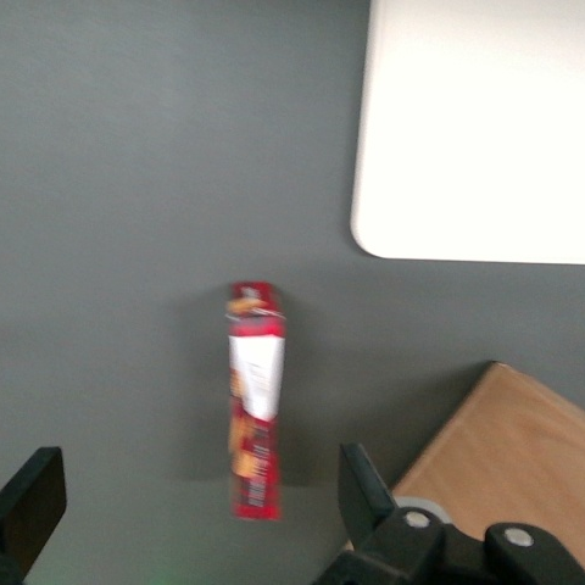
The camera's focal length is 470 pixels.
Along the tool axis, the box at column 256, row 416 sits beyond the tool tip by 9.2 in.
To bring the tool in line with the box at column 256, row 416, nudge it right.
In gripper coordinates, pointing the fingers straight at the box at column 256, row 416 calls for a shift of 1.4 in to the right and 3.5 in down.
